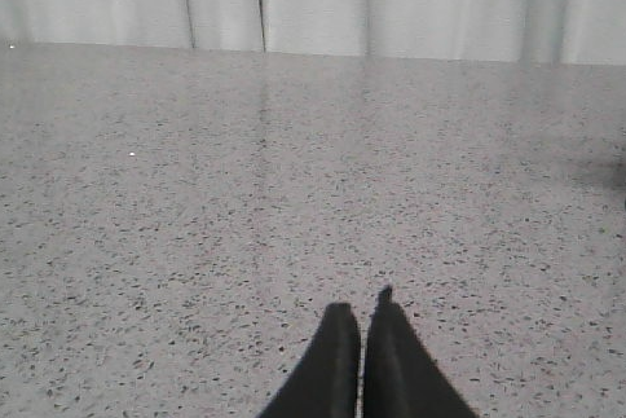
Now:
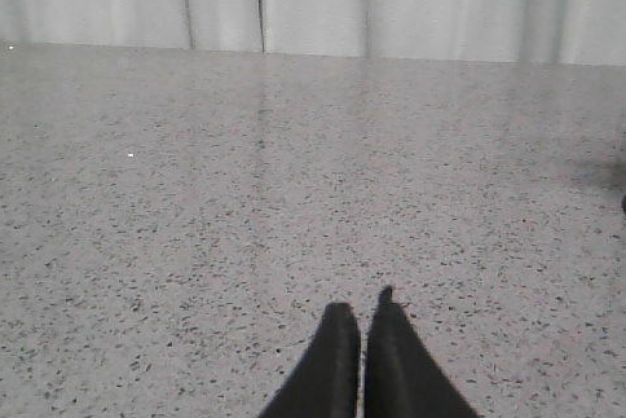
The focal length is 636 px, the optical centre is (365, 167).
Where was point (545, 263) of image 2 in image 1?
[548, 262]
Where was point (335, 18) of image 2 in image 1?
[337, 18]
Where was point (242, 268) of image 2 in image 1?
[245, 267]
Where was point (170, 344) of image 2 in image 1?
[172, 343]
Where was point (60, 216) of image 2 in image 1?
[62, 215]
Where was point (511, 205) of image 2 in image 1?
[514, 204]
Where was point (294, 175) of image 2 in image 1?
[296, 174]
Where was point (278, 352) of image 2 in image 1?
[281, 351]
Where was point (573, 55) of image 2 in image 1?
[575, 54]
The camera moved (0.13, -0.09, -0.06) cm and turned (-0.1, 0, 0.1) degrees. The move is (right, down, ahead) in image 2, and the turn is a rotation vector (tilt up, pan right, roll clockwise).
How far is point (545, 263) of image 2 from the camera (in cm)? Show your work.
In image 1: (548, 262)
Lens distortion: small
With the camera's turn undone = (548, 262) rotated by (0.1, 0, -0.1) degrees = (548, 261)
Shift in x = 548 − 545 = 3 px, too small to triangulate
Estimated depth ≈ 30.4 cm
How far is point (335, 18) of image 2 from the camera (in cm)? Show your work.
In image 1: (337, 18)
Lens distortion: small
With the camera's turn undone = (337, 18) rotated by (0.1, 0, -0.1) degrees = (337, 17)
Shift in x = 337 − 335 = 2 px, too small to triangulate
Estimated depth ≈ 63.8 cm
